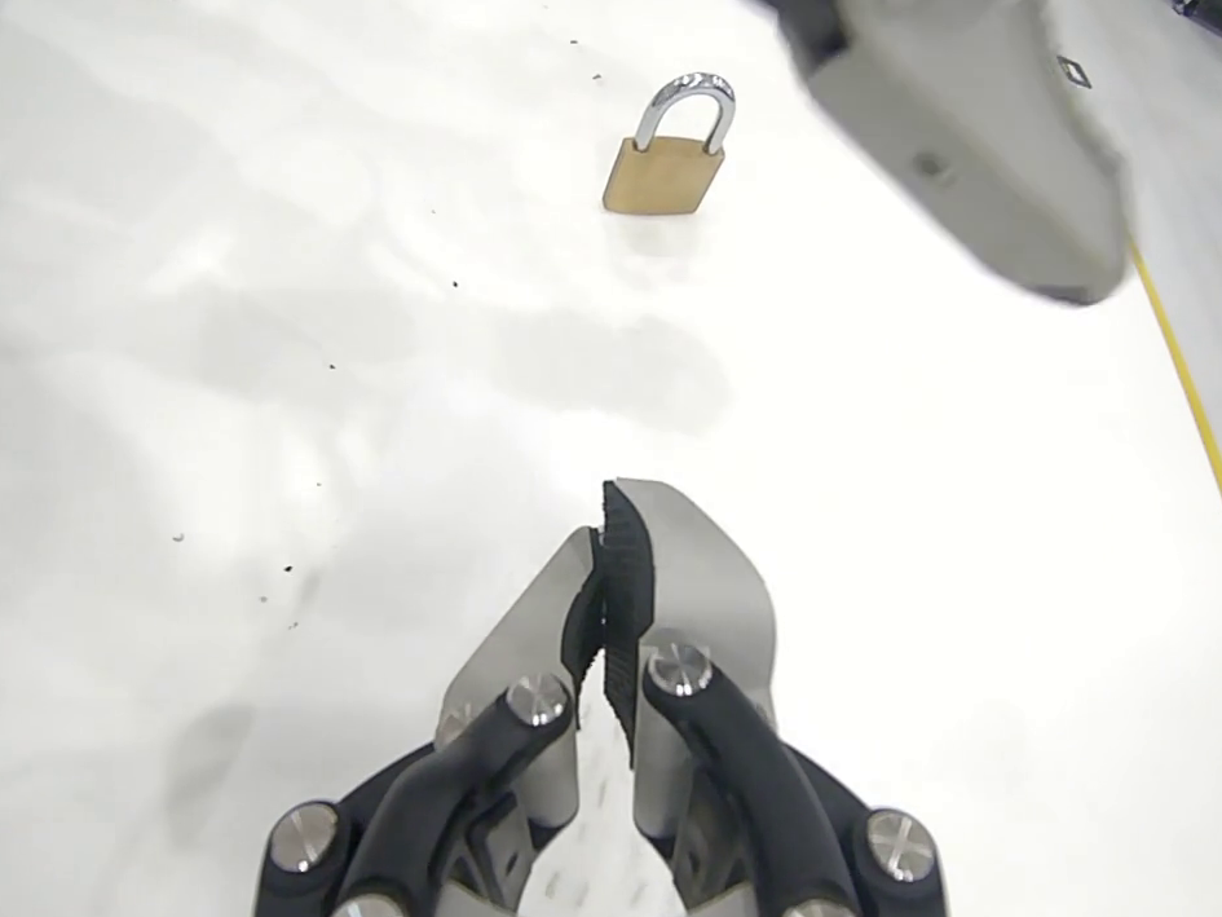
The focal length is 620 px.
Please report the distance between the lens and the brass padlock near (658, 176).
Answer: 26.0 centimeters
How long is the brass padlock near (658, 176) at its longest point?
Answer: 6.0 centimeters
